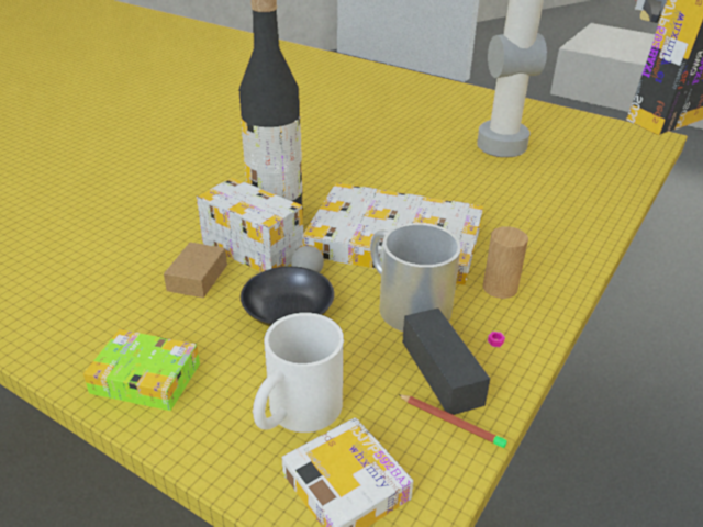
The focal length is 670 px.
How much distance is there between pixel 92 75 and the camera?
4.510 feet

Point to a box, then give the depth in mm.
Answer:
[143, 369], 658 mm

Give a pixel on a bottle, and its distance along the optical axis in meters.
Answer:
[270,111], 0.819 meters

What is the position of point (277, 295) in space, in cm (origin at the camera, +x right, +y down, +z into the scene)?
(-8.8, 3.9, 79.5)

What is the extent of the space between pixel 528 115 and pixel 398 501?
2.895 feet

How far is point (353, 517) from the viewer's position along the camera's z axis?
20.96 inches

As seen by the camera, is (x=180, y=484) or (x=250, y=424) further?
(x=250, y=424)

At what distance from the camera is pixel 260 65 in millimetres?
802

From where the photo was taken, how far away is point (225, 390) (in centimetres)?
67.7

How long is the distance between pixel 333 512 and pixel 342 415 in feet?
0.419

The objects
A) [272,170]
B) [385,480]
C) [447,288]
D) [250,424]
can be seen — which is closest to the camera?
[385,480]

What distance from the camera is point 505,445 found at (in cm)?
62.1

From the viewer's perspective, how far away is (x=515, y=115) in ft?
3.539

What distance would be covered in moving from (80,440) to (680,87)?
1339 mm

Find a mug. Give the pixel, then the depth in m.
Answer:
[302,384], 0.598 m

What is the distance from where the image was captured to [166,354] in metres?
0.676

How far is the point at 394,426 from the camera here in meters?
0.642

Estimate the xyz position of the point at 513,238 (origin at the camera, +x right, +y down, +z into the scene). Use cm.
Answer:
(18.7, -2.9, 77.2)

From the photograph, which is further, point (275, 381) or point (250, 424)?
point (250, 424)

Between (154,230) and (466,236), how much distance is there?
42.0cm
